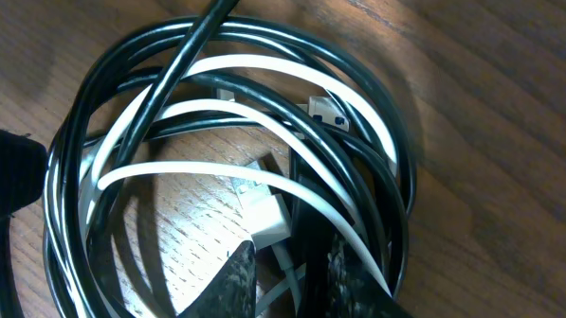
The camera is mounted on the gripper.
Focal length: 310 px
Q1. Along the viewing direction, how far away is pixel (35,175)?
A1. 8.4 cm

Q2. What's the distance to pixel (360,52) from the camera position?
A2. 10.0 cm

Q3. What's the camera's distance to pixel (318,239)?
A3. 9.3 cm

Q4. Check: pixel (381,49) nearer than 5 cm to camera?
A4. no

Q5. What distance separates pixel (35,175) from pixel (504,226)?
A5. 13.8 cm

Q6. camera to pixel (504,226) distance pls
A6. 9.4 cm

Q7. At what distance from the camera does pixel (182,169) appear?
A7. 9.1 cm

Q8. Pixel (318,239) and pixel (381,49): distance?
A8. 6.4 cm

